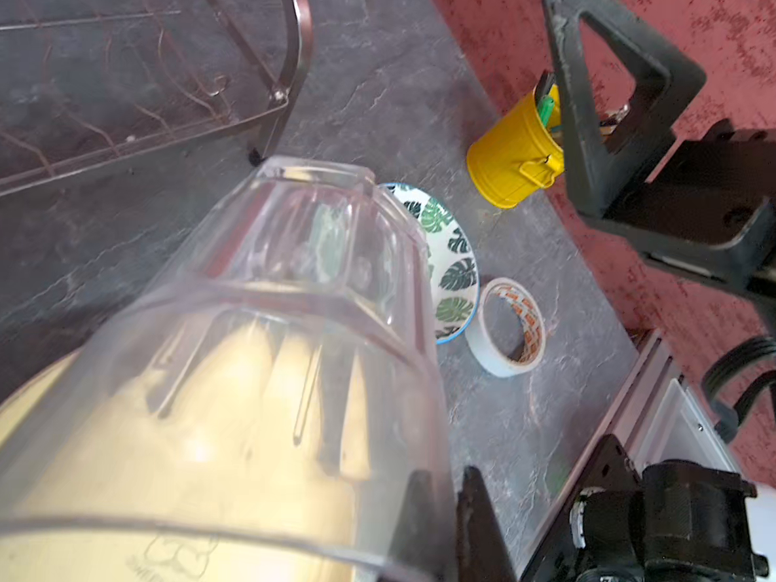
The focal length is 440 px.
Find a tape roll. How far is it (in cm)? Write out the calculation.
Position in the image: (507, 290)
Edge pixels: (491, 373), (527, 290)
Size in the image = √((527 − 491)² + (373 − 290)²) = 90 px
Physical size ≈ 9.8 cm
Distance from the camera = focal length × physical size ÷ size in the image = 440 × 9.8 ÷ 90 = 47.9 cm
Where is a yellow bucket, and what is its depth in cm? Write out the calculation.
Position in the image: (516, 165)
Edge pixels: (495, 123), (533, 192)
Size in the image = √((533 − 495)² + (192 − 123)²) = 79 px
Physical size ≈ 8.6 cm
Distance from the camera = focal length × physical size ÷ size in the image = 440 × 8.6 ÷ 79 = 47.9 cm
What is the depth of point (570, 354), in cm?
52.8
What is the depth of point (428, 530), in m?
0.074
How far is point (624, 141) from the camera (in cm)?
16.9
